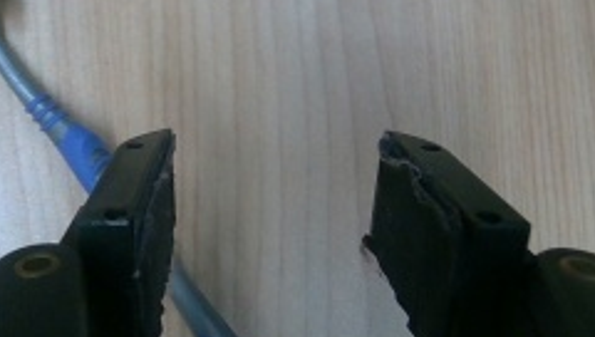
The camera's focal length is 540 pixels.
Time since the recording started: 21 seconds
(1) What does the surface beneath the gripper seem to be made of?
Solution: It seems to be made of light wood or a wood-look laminate.
(2) Measure the straight-line distance from the spot located at (70, 144) to the point at (365, 70). Answer in a sentence.
Solution: Measured in 3D, the distance from the spot located at (70, 144) to the point at (365, 70) is 9.3 cm.
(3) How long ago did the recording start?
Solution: 21 seconds ago
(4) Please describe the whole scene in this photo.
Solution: Two black gripper fingers reach in from the bottom left and bottom right, with an open gap between them. Beneath them is a pale surface with a visible grain. A grey cable with a blue connector or sleeve runs along the left side, passing behind the left finger.
